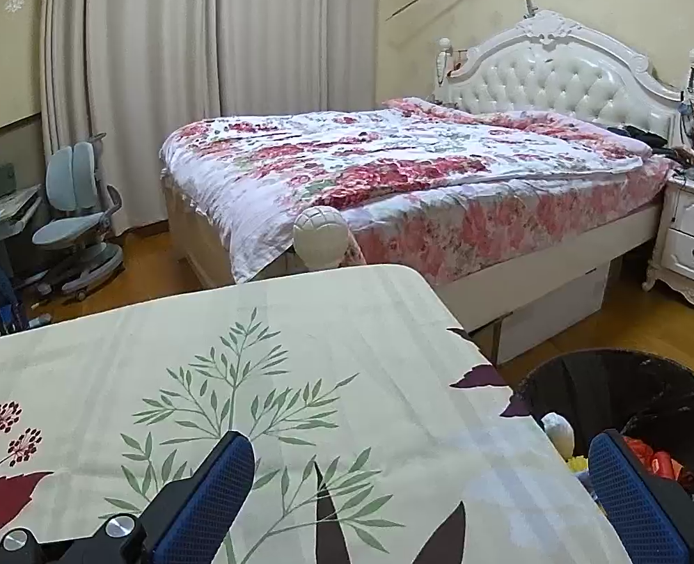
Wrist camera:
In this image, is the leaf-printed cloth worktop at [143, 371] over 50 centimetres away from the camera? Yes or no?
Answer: no
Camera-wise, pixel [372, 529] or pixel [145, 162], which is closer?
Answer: pixel [372, 529]
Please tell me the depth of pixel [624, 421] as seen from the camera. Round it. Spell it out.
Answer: forty-one centimetres
